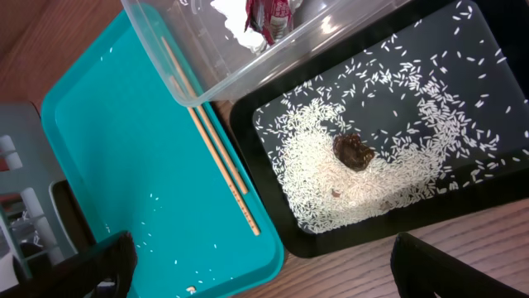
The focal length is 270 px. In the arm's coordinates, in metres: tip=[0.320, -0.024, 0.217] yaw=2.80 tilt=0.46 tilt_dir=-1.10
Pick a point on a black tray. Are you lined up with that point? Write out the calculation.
Black tray: pixel (504, 189)
Spot straight below the gripper: (330, 157)
Offset right in the picture ≈ 0.154 m
Offset up in the picture ≈ -0.016 m
Picture right, in the arm's axes = (cos(yaw), sin(yaw)) = (cos(2.80), sin(2.80)) = (-0.942, 0.335)
Picture up, in the arm's axes = (-sin(yaw), cos(yaw)) = (-0.335, -0.942)
Move = offset right * picture right + offset up * picture up = 0.154 * (-0.942, 0.335) + (-0.016) * (-0.335, -0.942) = (-0.140, 0.067) m
Goal = tip + move = (0.320, -0.024) + (-0.140, 0.067) = (0.180, 0.043) m
Length of the move = sqrt((-0.140)^2 + 0.067^2) = 0.155 m
Lined up (within 0.02 m)? 0.155 >= 0.02, so no
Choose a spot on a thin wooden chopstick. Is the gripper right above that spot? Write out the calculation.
Thin wooden chopstick: pixel (210, 127)
Spot straight below the gripper: (330, 157)
Offset right in the picture ≈ -0.151 m
Offset up in the picture ≈ 0.031 m
Picture right, in the arm's axes = (cos(yaw), sin(yaw)) = (cos(2.80), sin(2.80)) = (-0.942, 0.335)
Picture up, in the arm's axes = (-sin(yaw), cos(yaw)) = (-0.335, -0.942)
Move = offset right * picture right + offset up * picture up = -0.151 * (-0.942, 0.335) + 0.031 * (-0.335, -0.942) = (0.132, -0.080) m
Goal = tip + move = (0.320, -0.024) + (0.132, -0.080) = (0.452, -0.104) m
Length of the move = sqrt(0.132^2 + (-0.080)^2) = 0.154 m
Lined up (within 0.02 m)? 0.154 >= 0.02, so no
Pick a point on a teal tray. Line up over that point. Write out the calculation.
Teal tray: pixel (151, 190)
Spot straight below the gripper: (330, 157)
Offset right in the picture ≈ -0.258 m
Offset up in the picture ≈ -0.065 m
Picture right, in the arm's axes = (cos(yaw), sin(yaw)) = (cos(2.80), sin(2.80)) = (-0.942, 0.335)
Picture up, in the arm's axes = (-sin(yaw), cos(yaw)) = (-0.335, -0.942)
Move = offset right * picture right + offset up * picture up = -0.258 * (-0.942, 0.335) + (-0.065) * (-0.335, -0.942) = (0.265, -0.025) m
Goal = tip + move = (0.320, -0.024) + (0.265, -0.025) = (0.585, -0.049) m
Length of the move = sqrt(0.265^2 + (-0.025)^2) = 0.266 m
Lined up to begin with (within 0.02 m)? 0.266 >= 0.02, so no
